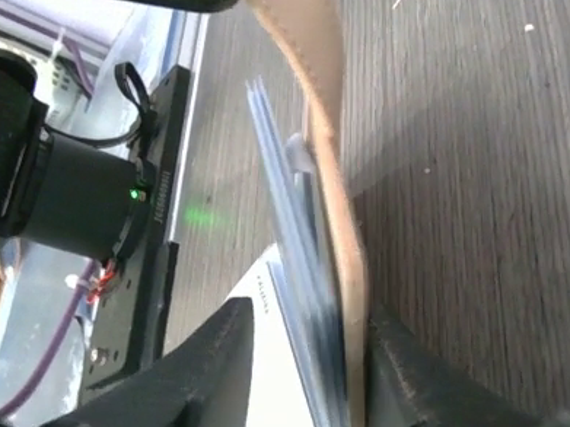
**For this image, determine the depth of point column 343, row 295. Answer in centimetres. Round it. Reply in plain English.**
Roughly 12 centimeters from the viewpoint.

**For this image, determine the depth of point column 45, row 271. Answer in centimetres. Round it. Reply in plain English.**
Roughly 62 centimeters from the viewpoint.

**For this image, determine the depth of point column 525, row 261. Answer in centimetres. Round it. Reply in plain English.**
Roughly 14 centimeters from the viewpoint.

